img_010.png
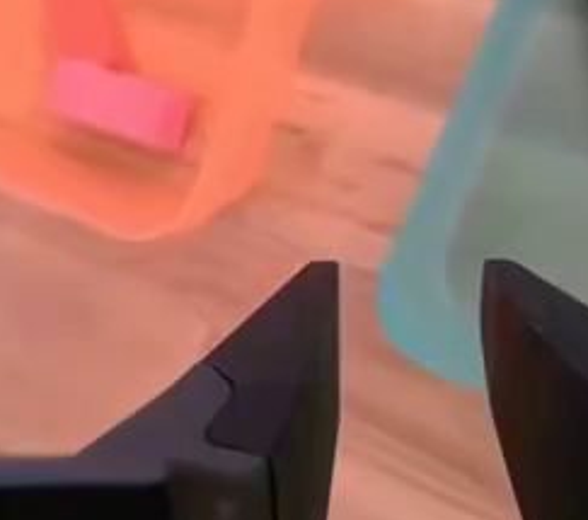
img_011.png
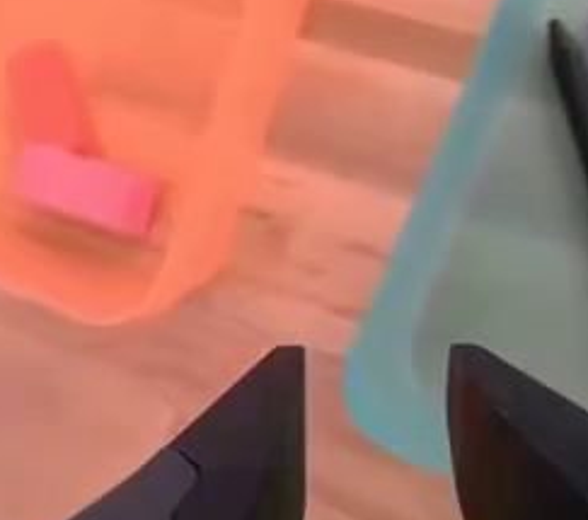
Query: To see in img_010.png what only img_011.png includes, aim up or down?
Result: up
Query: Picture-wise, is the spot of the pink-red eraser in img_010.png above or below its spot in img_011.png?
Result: above
